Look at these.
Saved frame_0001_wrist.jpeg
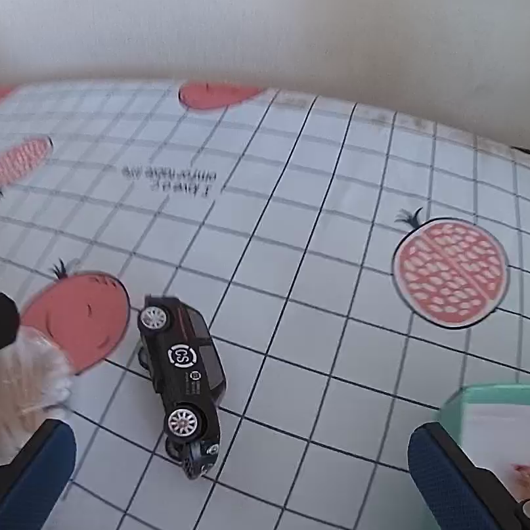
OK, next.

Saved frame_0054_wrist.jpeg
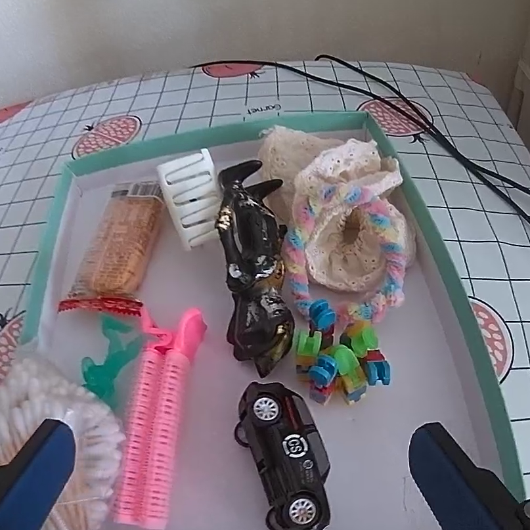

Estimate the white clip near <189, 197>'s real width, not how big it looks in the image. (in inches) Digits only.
1.2

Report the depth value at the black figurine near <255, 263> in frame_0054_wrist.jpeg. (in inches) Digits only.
7.6

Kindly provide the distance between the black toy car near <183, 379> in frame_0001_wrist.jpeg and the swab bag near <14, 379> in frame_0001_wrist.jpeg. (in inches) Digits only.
3.0

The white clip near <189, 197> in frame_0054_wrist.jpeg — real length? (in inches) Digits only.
1.9

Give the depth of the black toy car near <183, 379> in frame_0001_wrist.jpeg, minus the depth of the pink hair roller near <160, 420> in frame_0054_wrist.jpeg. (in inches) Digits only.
-1.1

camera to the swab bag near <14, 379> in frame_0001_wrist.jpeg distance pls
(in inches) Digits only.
6.0

